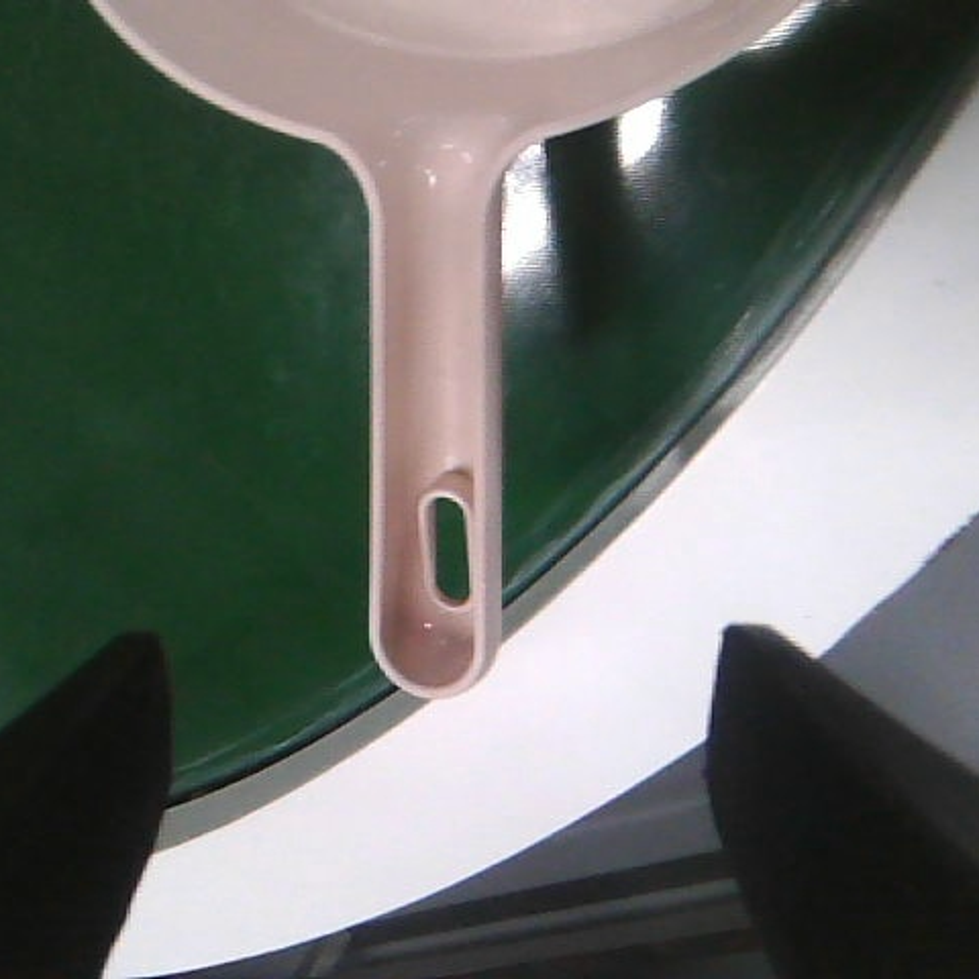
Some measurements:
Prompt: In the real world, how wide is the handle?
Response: About 3.0 cm.

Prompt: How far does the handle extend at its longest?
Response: About 13.0 cm.

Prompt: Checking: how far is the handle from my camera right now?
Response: About 23.1 cm.

